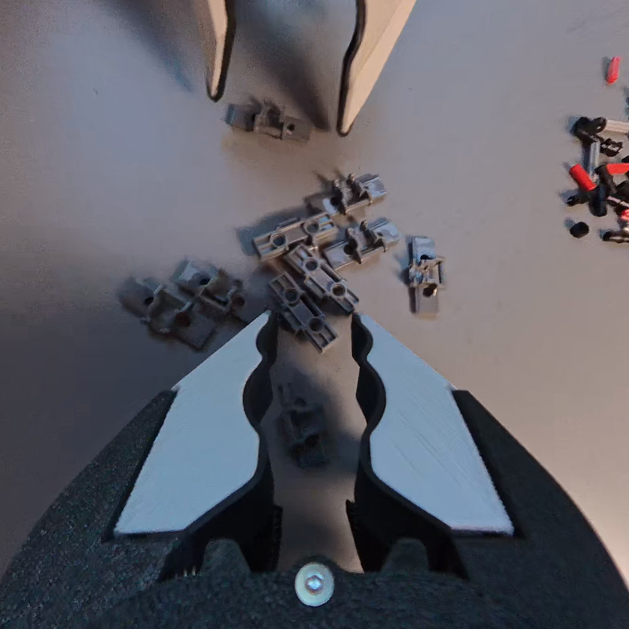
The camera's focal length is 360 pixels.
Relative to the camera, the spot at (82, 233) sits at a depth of 15.8 centimeters.
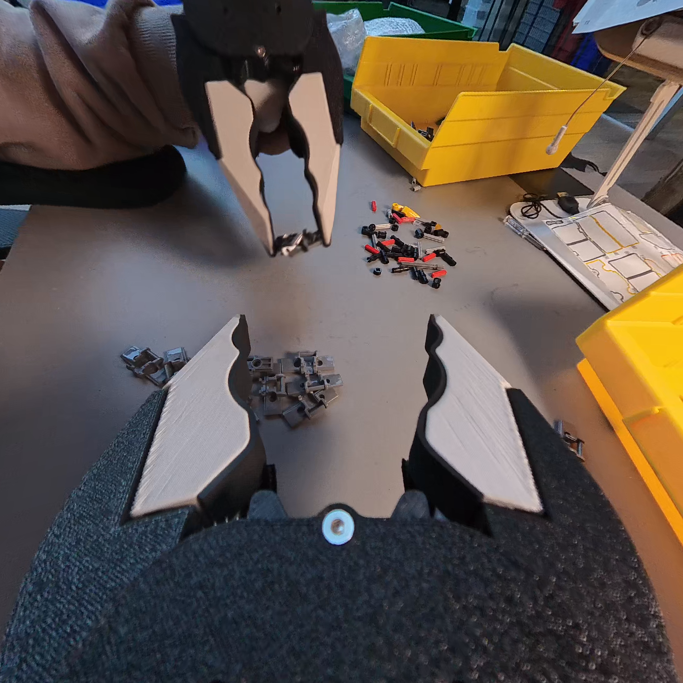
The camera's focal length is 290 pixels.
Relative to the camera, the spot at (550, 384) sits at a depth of 22.3 centimeters.
